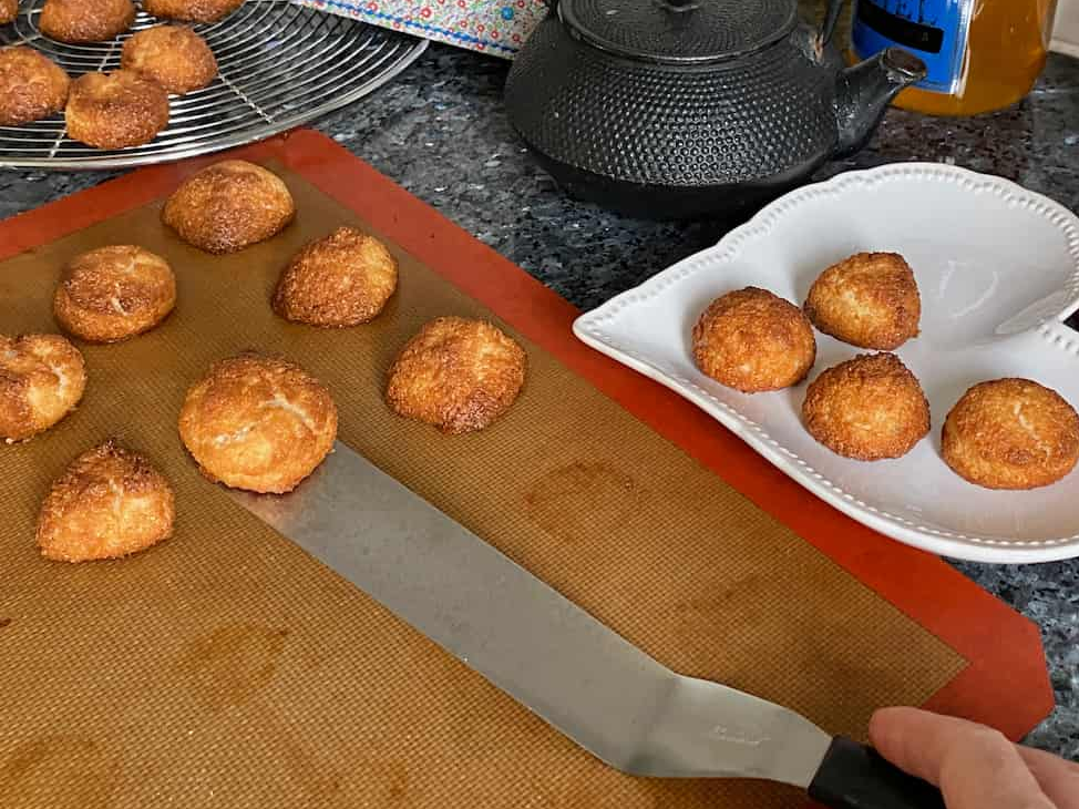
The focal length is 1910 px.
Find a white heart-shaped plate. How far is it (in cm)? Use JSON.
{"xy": [962, 344], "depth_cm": 70.4}
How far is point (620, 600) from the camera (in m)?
0.623
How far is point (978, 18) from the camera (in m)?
0.800
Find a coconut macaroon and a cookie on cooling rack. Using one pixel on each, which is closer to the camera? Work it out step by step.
Coconut macaroon: pixel (258, 423), depth ≈ 64.6 cm
Cookie on cooling rack: pixel (115, 110), depth ≈ 78.1 cm
Depths: 64.6 < 78.1
Closer: coconut macaroon
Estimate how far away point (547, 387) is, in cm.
69.2
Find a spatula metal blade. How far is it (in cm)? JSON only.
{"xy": [534, 635], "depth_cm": 60.9}
